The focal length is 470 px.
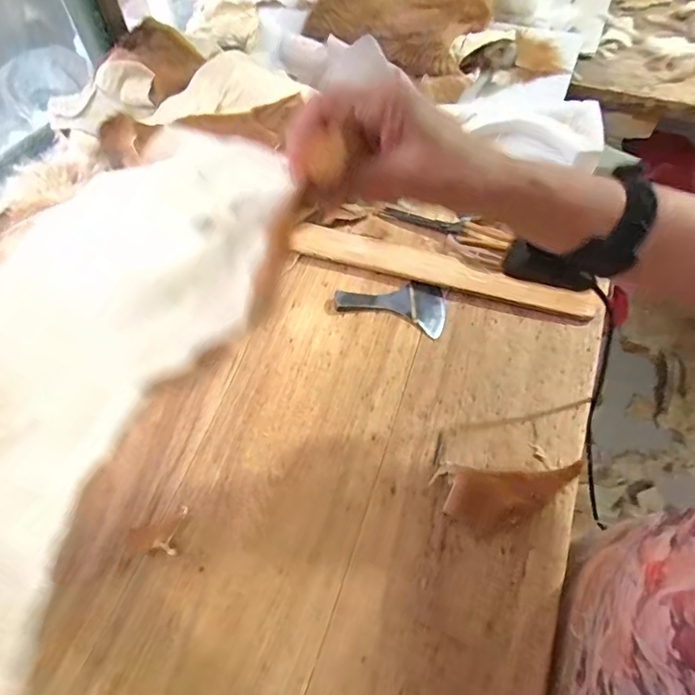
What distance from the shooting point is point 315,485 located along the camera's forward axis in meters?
0.448

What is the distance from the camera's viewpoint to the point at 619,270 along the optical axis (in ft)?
1.040

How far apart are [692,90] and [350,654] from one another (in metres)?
0.909

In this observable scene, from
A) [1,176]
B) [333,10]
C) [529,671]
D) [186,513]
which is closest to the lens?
[529,671]

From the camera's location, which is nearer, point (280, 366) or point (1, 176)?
point (280, 366)

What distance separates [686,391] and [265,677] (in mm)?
1476

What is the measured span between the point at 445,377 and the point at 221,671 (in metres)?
0.332

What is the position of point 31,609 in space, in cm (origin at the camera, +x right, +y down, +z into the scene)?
(-11.7, 9.7, 17.5)

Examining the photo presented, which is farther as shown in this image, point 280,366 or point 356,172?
point 280,366

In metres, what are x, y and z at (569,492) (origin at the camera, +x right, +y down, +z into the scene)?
(0.204, 0.133, 0.437)

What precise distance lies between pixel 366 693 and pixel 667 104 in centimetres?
88.6

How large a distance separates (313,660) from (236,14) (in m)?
1.010

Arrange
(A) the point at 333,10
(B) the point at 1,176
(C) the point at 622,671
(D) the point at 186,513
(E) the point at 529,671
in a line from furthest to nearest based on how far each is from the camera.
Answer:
1. (A) the point at 333,10
2. (B) the point at 1,176
3. (D) the point at 186,513
4. (E) the point at 529,671
5. (C) the point at 622,671

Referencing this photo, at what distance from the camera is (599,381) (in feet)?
1.638

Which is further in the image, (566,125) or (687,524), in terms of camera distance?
(566,125)

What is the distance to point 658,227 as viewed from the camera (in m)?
0.298

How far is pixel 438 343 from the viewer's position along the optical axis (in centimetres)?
54.6

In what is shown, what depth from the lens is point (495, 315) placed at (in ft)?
1.840

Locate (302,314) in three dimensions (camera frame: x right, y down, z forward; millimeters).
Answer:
(-53, -39, 563)

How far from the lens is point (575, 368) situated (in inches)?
20.19

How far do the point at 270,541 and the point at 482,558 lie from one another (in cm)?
18.4

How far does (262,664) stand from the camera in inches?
14.44

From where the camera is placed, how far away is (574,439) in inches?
18.48
